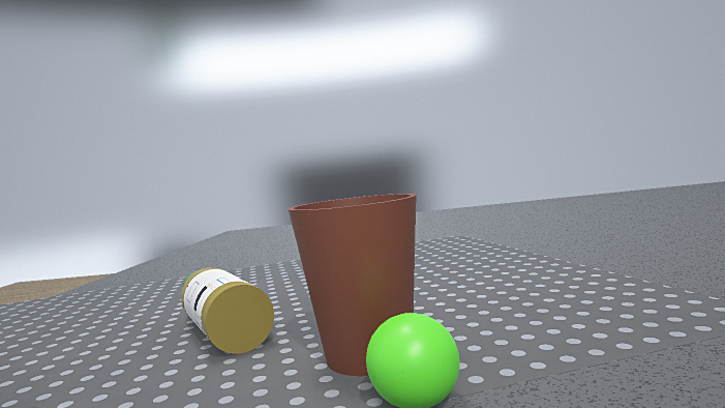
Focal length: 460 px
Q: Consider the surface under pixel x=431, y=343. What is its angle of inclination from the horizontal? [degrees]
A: 51 deg
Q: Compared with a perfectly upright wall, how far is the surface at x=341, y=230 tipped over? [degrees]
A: 7 deg
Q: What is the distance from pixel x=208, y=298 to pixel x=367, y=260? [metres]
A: 0.13 metres
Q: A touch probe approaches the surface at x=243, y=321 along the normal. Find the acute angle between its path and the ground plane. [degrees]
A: 0 deg
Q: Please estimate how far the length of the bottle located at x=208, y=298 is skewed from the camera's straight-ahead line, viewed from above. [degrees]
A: 31 deg
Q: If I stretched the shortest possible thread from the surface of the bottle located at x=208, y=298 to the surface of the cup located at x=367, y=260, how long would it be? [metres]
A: 0.04 metres
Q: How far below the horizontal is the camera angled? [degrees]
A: 4 deg
